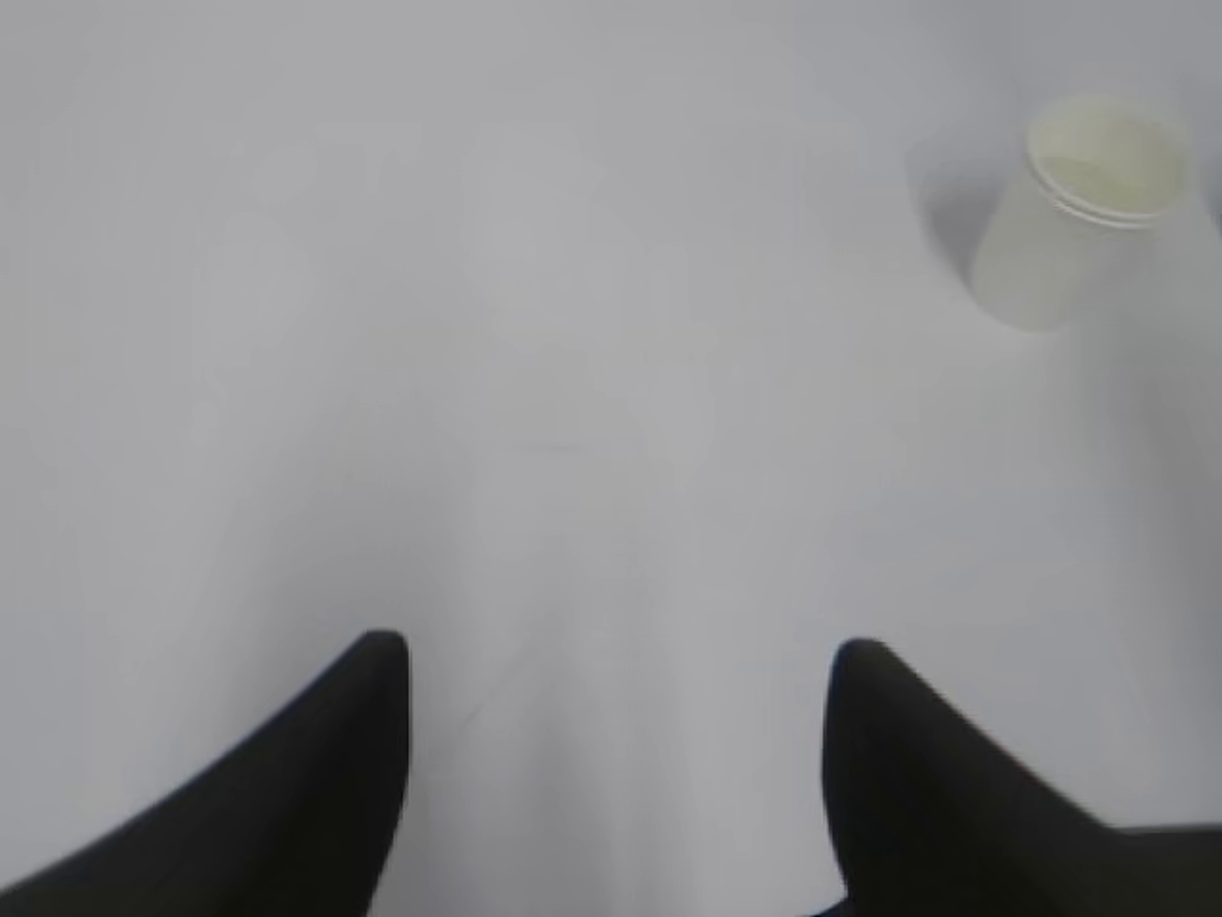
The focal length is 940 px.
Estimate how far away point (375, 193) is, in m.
0.455
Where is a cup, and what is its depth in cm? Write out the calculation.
Pixel: (1104, 170)
Edge pixels: (1009, 186), (1133, 248)
Size in the image = sqrt((1133 - 1009)^2 + (248 - 186)^2) = 139 px
Real size ≈ 5.6 cm
Distance from the camera = focal length * real size / size in the image = 940 * 5.6 / 139 = 37.9 cm
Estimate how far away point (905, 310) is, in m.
0.444
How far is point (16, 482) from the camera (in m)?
0.357
